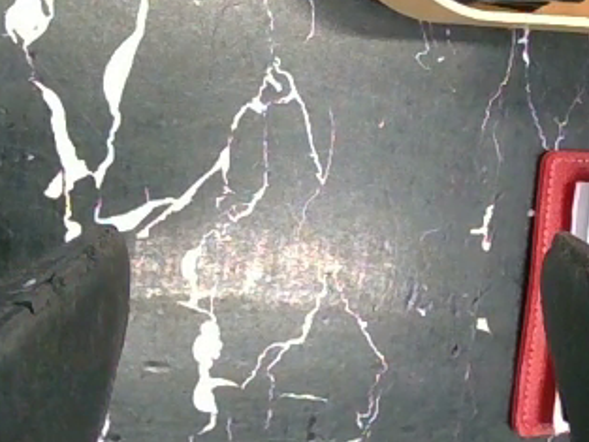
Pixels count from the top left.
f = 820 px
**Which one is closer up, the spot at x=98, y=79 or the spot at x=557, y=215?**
The spot at x=98, y=79.

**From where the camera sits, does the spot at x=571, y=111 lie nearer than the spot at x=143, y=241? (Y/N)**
N.

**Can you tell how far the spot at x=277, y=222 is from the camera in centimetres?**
25.4 centimeters.

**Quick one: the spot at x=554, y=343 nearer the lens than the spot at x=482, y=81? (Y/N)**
Y.

